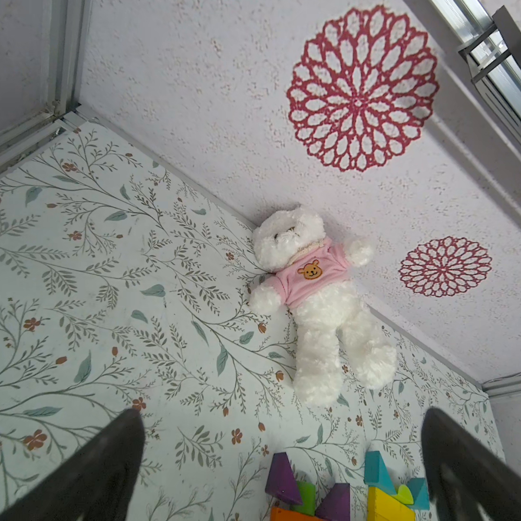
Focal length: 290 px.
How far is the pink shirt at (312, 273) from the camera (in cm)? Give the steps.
True size: about 12.5 cm
Endpoints: (281, 296), (343, 252)
Size in the image = sqrt((343 - 281)^2 + (296 - 252)^2) = 76 px
Depth = focal length * true size / size in the image = 290 * 12.5 / 76 = 47.7 cm
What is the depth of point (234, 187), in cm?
55.7
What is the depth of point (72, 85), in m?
0.47
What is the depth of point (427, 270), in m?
0.61
